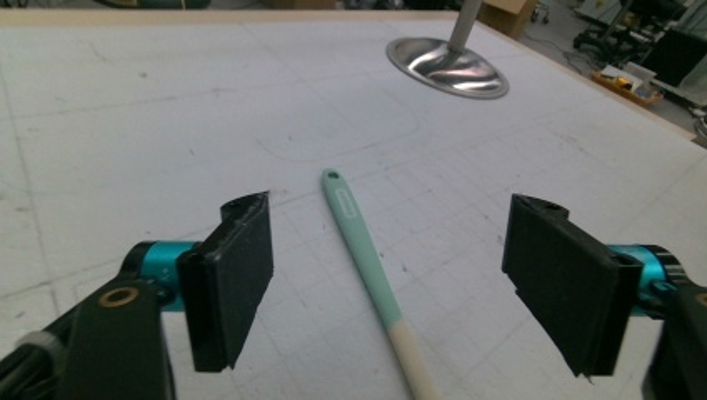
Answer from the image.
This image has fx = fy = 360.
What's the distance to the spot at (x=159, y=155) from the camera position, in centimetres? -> The spot at (x=159, y=155) sits about 21.8 centimetres away.
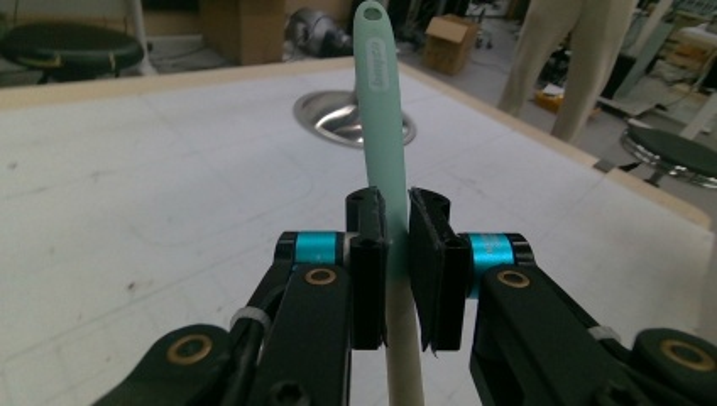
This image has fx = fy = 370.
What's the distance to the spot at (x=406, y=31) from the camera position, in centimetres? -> The spot at (x=406, y=31) sits about 336.7 centimetres away.
